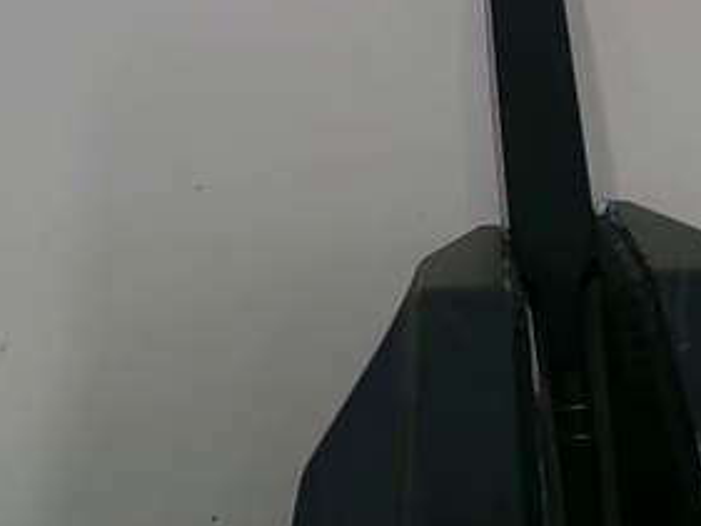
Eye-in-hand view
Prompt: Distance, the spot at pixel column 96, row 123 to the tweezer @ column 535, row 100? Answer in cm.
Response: 5.0

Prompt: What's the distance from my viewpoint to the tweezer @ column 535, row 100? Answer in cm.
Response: 10.6

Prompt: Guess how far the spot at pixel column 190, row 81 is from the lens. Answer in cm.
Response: 11.8

